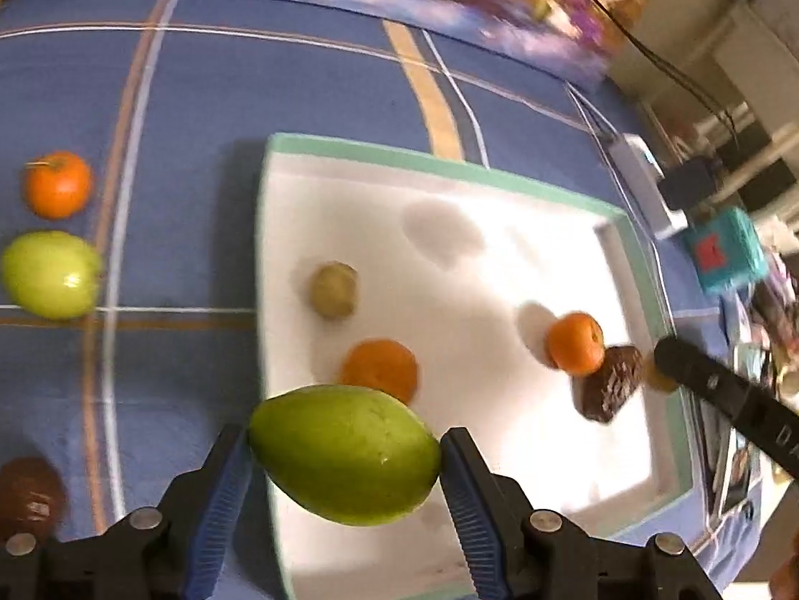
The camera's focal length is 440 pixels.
If the green mango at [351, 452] were pushed directly away from the green apple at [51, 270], would it move to the left or right in the image? Answer: right
If the wrist rolled 180 degrees so the camera is upside down, would the green mango show up to the right or left of the green apple? Answer: left
Sliding a ruler held flat across the picture from its bottom edge upward, which of the green mango or the green apple does the ruler reach first? Answer: the green mango
